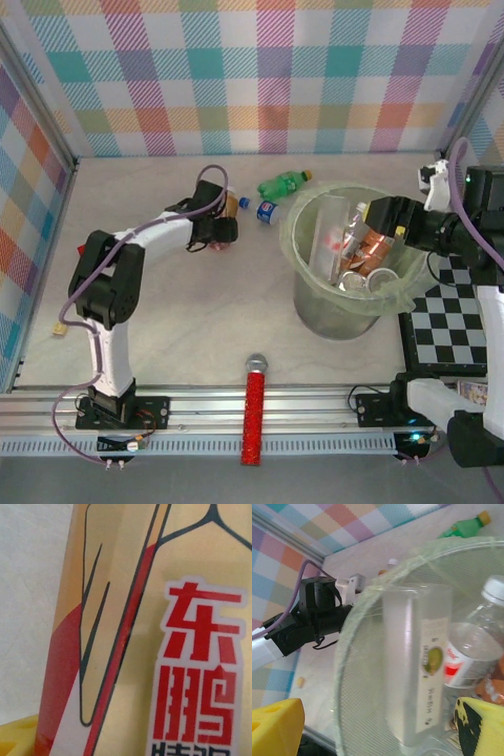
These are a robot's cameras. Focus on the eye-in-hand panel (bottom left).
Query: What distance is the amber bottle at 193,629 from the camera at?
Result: 58 mm
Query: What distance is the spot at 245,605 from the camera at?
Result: 58 mm
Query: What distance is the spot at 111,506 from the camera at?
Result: 63 mm
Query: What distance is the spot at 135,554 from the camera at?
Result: 61 mm
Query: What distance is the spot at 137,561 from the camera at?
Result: 60 mm
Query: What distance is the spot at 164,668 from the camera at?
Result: 57 mm
